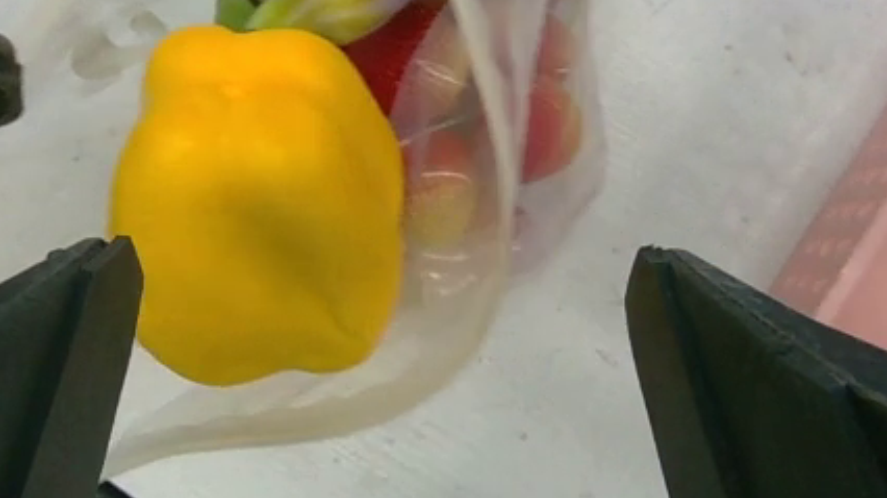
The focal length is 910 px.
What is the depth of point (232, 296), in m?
0.190
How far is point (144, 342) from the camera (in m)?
0.202
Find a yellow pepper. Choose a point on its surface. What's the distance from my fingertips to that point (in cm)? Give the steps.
Where the fingertips would meet: pixel (378, 258), depth ≈ 14.9 cm
Yellow pepper: pixel (259, 167), depth ≈ 17.5 cm
Ahead = object depth - fingertip depth = 17.5 - 14.9 = 2.6 cm
Right of the fingertips ≈ -2.4 cm
Down from the fingertips ≈ -1.4 cm
Distance = √(ahead² + right² + down²) = √(2.6² + (-2.4)² + (-1.4)²) = 3.8 cm
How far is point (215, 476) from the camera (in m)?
0.372
